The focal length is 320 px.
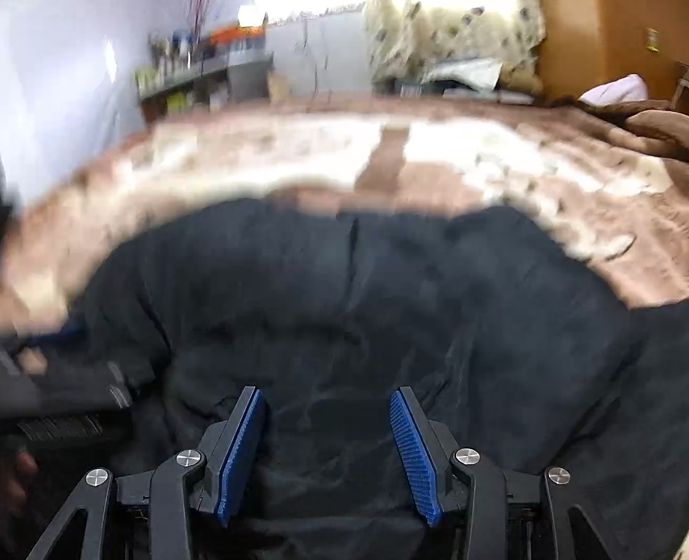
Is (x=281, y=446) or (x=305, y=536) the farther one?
(x=281, y=446)

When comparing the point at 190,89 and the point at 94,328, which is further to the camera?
the point at 190,89

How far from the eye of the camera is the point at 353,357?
0.144 meters

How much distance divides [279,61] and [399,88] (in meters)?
0.772

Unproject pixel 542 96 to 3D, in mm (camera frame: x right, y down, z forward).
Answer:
(920, -877, 1096)

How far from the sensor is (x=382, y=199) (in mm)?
367

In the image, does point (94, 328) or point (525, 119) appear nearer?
point (94, 328)

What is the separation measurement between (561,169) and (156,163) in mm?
853

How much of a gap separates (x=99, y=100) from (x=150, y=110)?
37.3 centimetres

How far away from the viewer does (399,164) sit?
1.495 ft

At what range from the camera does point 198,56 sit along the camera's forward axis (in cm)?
139.1

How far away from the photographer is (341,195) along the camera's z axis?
38.1 centimetres

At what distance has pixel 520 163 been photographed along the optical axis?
0.453 m

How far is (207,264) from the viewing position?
17.0 cm

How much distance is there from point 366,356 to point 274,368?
43mm

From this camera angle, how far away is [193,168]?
562 mm

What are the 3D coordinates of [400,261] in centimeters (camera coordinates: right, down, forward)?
(3.1, -1.1, 17.9)
